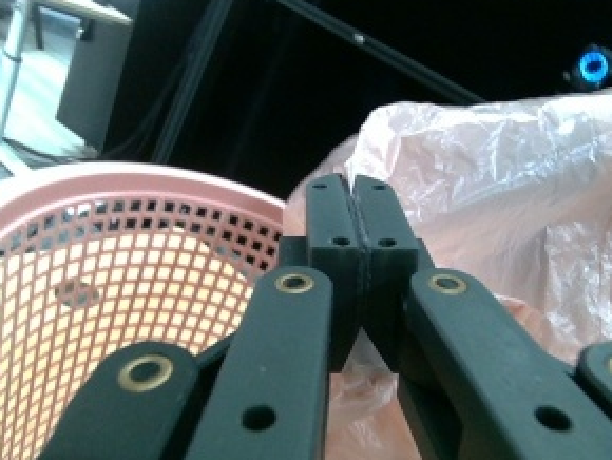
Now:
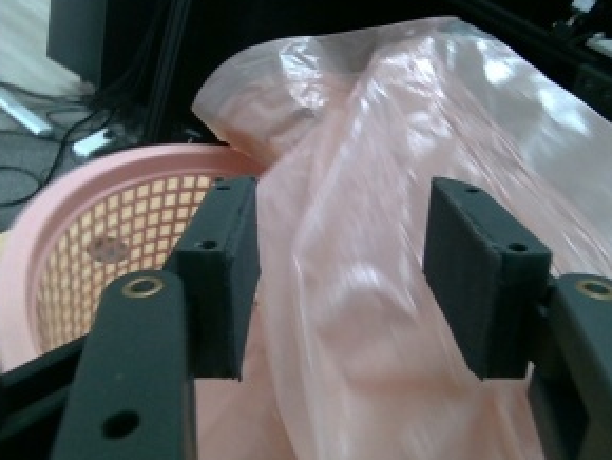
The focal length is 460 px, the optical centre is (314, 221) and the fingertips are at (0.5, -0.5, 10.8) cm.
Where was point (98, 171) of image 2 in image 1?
[70, 176]
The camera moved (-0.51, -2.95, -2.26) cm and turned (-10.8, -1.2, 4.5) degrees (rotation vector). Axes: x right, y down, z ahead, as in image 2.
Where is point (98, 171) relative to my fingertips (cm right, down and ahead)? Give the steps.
Match in image 1: (70, 176)
Lens distortion: small
Corrected for the turn = (70, 176) rotated by (10.8, 1.2, -4.5) degrees = (68, 107)
Disparity in y = 107 - 171 = -64 px
Pixels from centre = 107 - 221 = -114 px
Depth = (focal length * move down - pixels from centre * move ahead) / disparity = (460 * (-2.95) - (-114) * (-2.26)) / (-64) = (-1357 - 257.64) / (-64) = -1614.64 / (-64) = 25.2 cm
Right of the camera = (x - centre x) * depth / focal length = (98 - 314) * 25.2 / 460 = -11.8 cm
Down from the camera = (y - centre y) * depth / focal length = (171 - 221) * 25.2 / 460 = -2.7 cm
From the fingertips = (right, down, depth) - fingertips = (-11.8, -2.7, 25.2) - (0.5, -0.5, 10.8) = (-12.3, -2.2, 14.4) cm
Would closing now pinch that exact spot? no
